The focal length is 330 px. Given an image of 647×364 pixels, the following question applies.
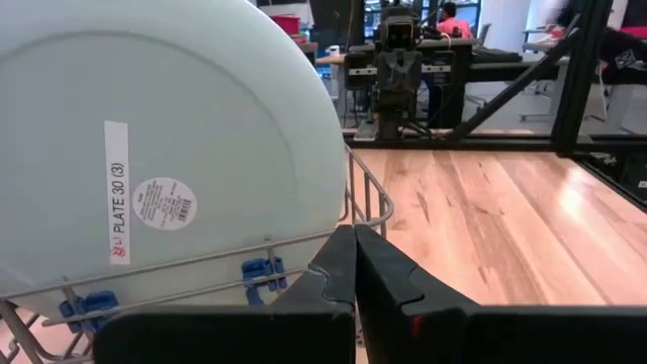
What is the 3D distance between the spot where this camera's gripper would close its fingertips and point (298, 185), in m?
0.103

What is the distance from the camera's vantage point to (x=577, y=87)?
0.646 meters

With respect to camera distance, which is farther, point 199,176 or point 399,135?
point 399,135

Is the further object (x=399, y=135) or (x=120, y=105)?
(x=399, y=135)

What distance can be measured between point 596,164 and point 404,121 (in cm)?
42.5

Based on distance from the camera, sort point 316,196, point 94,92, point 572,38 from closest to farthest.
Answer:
point 94,92 < point 316,196 < point 572,38

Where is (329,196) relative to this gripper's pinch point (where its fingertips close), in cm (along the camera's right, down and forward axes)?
(-0.8, -1.2, 10.5)

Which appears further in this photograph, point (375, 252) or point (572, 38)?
point (572, 38)

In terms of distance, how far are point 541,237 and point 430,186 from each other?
0.642 ft

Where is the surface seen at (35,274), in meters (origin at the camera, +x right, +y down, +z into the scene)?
(-0.173, 0.053, 0.194)

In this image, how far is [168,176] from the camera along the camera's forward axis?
0.191 metres

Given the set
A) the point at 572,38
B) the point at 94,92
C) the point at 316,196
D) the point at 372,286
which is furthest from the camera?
the point at 572,38

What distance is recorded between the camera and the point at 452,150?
760 mm

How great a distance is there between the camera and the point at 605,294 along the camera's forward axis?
0.328 m

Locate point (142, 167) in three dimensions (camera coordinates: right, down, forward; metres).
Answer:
(-0.105, -0.010, 0.186)

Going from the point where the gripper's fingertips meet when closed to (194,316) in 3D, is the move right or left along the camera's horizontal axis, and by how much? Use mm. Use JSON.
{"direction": "left", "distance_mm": 24}

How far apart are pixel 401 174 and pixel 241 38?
0.504 m

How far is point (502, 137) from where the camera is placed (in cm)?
76.3

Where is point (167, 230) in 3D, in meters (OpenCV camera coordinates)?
(-0.098, 0.027, 0.201)

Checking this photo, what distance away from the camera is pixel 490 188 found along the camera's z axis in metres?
0.557

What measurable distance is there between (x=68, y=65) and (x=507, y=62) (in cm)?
135.6

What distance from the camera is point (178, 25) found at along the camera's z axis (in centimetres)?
16.2

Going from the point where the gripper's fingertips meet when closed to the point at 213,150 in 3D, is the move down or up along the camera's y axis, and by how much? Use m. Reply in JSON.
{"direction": "up", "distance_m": 0.040}

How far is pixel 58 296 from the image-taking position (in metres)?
0.195

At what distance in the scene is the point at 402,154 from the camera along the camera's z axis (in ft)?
2.451

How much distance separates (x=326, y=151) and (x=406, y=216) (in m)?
0.310

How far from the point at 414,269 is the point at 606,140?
896 millimetres
